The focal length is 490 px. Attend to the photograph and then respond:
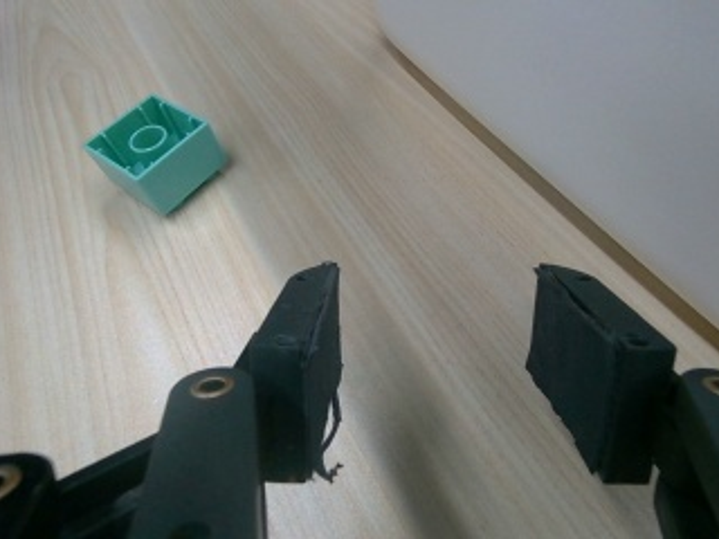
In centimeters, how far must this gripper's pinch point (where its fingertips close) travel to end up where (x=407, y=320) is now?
3.5

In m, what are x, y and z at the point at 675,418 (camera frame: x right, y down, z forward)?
(0.044, 0.021, 0.064)

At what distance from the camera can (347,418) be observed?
0.433ft

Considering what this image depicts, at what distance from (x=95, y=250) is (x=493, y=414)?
14.4cm

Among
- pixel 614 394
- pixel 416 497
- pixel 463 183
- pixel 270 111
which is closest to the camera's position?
pixel 614 394

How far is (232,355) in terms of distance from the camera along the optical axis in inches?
5.79

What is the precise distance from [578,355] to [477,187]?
3.93 inches

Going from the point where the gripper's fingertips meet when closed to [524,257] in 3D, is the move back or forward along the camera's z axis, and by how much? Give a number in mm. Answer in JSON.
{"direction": "forward", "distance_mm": 39}

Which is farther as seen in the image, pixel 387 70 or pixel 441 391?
pixel 387 70

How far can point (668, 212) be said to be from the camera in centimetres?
11.4

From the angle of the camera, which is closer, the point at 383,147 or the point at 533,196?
the point at 533,196

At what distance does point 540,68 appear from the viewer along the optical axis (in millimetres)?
127

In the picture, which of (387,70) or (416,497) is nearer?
(416,497)

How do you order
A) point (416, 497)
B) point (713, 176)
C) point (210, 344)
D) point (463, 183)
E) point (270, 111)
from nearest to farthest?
1. point (713, 176)
2. point (416, 497)
3. point (210, 344)
4. point (463, 183)
5. point (270, 111)

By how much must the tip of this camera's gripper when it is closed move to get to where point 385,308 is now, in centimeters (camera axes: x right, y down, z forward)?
(-0.9, 0.5, 3.7)

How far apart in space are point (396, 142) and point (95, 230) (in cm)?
11.4

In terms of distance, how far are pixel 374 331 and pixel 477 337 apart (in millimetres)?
30

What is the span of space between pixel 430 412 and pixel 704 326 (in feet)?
0.265

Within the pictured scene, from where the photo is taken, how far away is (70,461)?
135 millimetres

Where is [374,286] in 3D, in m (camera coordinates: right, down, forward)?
(0.005, 0.005, 0.153)

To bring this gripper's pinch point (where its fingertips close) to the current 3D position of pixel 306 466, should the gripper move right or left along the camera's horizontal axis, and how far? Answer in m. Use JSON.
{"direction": "left", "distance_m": 0.025}

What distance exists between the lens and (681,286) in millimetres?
124

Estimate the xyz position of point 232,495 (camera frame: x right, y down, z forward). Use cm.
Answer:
(-1.3, 2.3, 5.1)

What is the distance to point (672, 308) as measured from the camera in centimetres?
13.4

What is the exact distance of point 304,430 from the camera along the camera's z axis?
72mm

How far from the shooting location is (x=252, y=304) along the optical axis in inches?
6.13

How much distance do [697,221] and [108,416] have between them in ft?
0.531
